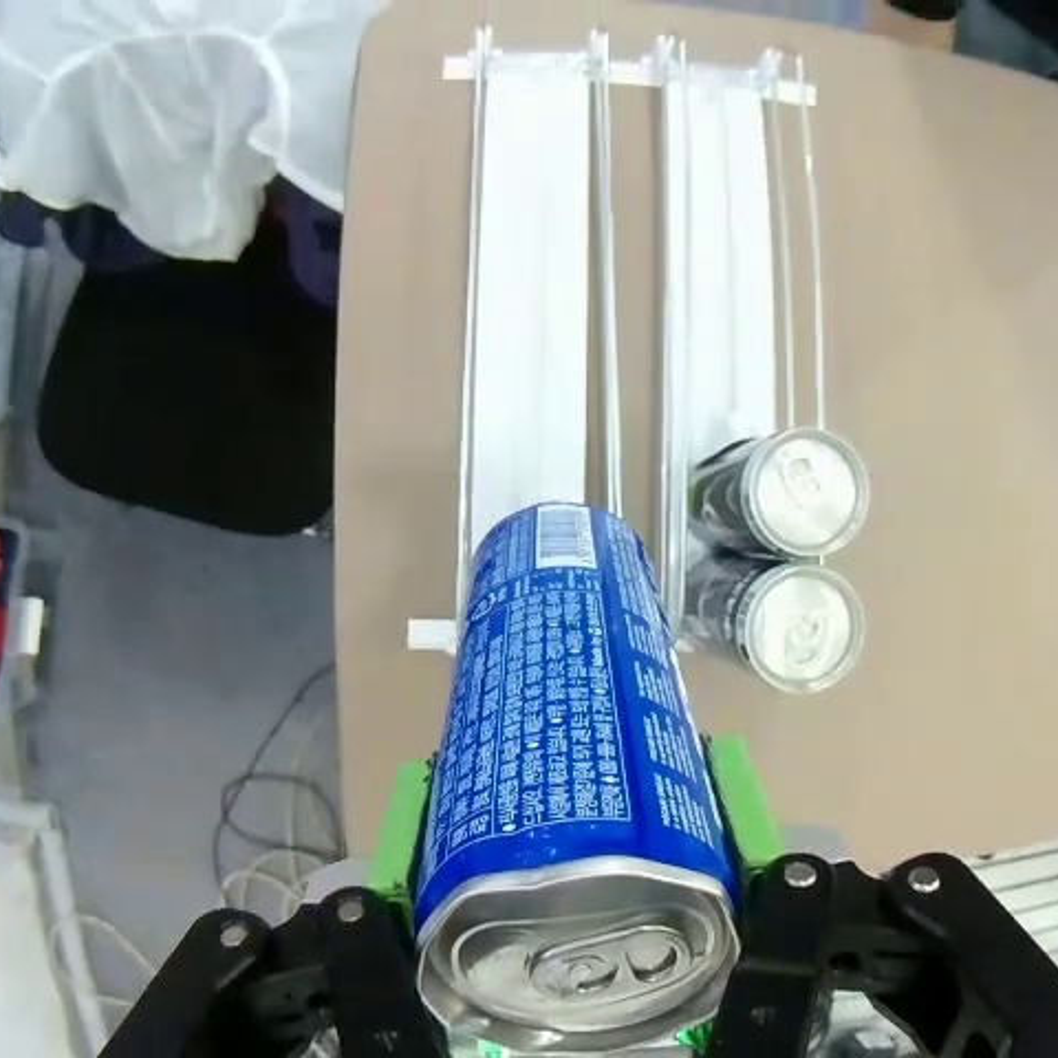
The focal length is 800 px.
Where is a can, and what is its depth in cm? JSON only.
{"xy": [785, 494], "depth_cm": 32.4}
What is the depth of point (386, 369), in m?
0.46
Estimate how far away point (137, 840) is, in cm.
133.5
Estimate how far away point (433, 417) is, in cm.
46.0
